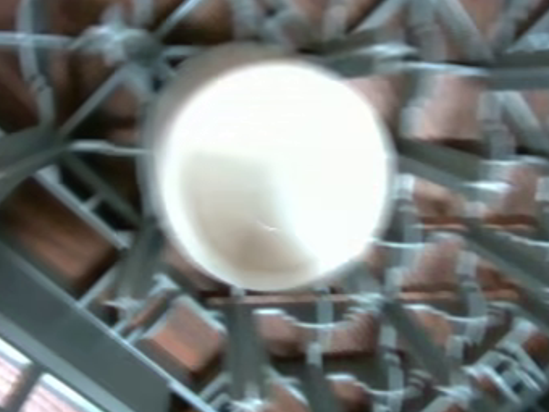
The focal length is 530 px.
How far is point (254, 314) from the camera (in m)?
0.244
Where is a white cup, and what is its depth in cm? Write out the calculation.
Pixel: (273, 170)
Endpoints: (218, 280), (314, 63)
Apparent size = sqrt((314 - 218)**2 + (280 - 63)**2) = 237 px
Physical size ~ 5.6 cm
Distance from the camera = focal length * physical size / apparent size = 530 * 5.6 / 237 = 12.5 cm
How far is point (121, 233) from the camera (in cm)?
22.2
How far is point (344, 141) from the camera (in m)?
0.124
